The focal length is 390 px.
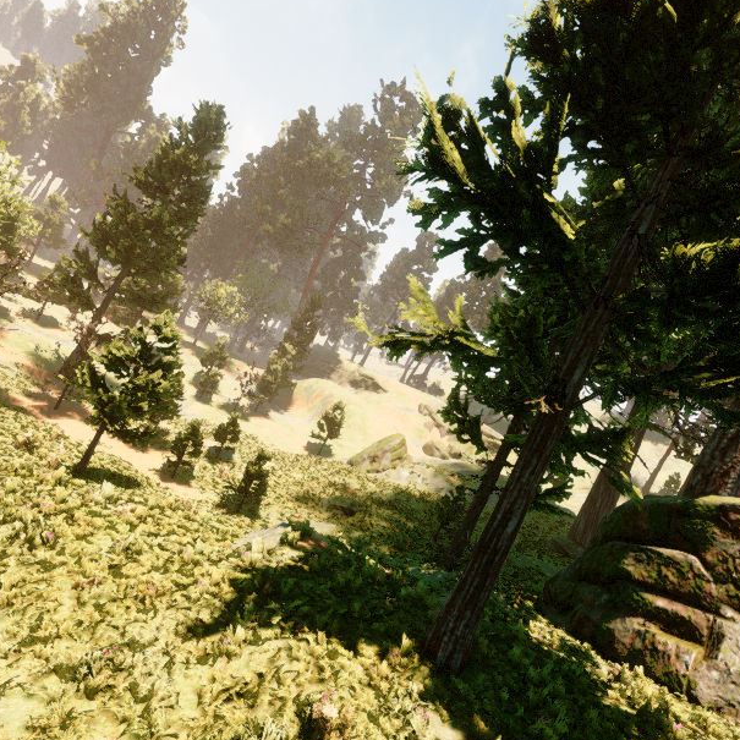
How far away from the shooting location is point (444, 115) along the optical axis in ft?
21.0

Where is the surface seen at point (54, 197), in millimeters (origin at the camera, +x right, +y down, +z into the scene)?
(-44288, -24146, 54913)

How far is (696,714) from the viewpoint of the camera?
750 centimetres

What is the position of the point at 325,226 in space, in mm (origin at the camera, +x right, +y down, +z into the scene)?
(-8134, -26284, 72399)

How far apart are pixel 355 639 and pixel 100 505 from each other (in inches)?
274

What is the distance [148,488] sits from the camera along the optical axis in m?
16.2

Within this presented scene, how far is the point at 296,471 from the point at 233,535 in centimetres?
1735

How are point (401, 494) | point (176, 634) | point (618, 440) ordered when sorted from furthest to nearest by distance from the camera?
point (401, 494) > point (618, 440) > point (176, 634)

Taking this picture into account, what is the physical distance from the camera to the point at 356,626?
7.38 m

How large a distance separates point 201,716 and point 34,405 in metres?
27.2

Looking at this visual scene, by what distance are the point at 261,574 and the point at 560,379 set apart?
754 centimetres

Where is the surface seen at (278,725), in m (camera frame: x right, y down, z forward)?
(-1.07, 4.14, 4.48)

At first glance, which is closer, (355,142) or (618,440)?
(618,440)

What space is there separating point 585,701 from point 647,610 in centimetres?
569

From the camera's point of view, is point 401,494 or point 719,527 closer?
point 719,527

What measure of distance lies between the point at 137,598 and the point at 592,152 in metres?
11.4

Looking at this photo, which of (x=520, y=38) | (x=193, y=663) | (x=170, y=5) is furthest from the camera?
(x=170, y=5)

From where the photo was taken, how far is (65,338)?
126 ft

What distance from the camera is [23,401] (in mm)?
24033

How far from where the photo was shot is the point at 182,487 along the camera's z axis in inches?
837

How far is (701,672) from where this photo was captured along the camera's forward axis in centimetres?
891

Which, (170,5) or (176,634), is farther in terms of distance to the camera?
(170,5)

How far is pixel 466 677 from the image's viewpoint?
22.0 ft
